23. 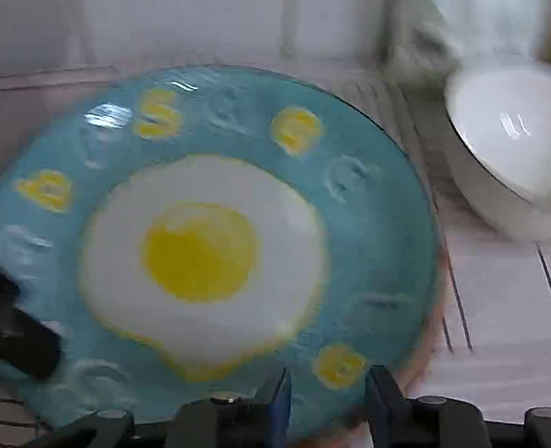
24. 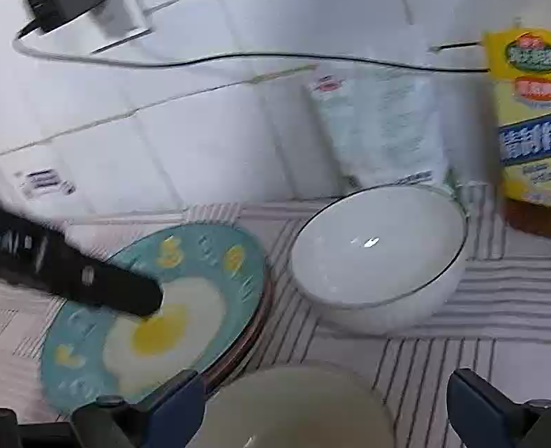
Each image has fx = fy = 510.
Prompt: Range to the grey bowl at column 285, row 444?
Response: 29.0 cm.

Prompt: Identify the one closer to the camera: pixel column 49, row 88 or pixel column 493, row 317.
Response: Pixel column 493, row 317.

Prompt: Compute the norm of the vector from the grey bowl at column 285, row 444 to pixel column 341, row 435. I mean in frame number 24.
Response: 3.7 cm.

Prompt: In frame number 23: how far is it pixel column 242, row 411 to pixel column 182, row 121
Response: 18.0 cm.

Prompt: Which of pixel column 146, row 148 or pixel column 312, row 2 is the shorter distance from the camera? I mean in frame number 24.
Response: Pixel column 312, row 2.

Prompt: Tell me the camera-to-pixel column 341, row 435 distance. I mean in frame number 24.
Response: 27.6 cm.

